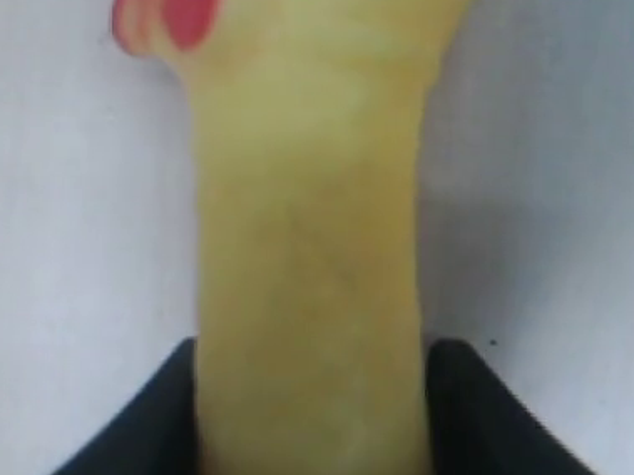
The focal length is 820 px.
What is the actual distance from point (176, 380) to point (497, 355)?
50mm

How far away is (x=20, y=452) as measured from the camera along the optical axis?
5.59 inches

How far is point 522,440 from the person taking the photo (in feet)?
0.293

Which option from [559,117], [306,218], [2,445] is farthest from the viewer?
[2,445]

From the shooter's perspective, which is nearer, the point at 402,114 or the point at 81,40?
the point at 402,114

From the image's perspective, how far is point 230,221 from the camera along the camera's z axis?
9.3 centimetres

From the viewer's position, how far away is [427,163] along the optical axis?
0.400ft

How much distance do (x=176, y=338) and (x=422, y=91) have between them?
6.0 cm

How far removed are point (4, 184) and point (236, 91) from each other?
0.058 m

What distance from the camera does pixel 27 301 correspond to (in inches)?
5.38

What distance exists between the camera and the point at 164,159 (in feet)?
0.421

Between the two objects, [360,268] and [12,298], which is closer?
[360,268]

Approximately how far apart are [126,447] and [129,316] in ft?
0.160

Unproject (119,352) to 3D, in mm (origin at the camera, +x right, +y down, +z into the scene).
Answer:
(-32, 18, 136)

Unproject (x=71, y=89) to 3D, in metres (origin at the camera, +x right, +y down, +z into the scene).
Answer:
(-0.039, -0.023, 0.129)

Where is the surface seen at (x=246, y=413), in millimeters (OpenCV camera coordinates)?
(-8, 19, 90)

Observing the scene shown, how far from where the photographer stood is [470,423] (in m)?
0.092

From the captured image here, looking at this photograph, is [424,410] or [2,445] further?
[2,445]

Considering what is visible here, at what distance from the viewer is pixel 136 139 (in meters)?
0.129

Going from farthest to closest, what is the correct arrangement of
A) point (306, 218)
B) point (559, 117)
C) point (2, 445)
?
point (2, 445) > point (559, 117) > point (306, 218)

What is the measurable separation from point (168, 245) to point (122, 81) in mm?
27

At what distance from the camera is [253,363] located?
9.1 centimetres

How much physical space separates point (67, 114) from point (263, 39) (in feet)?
0.165
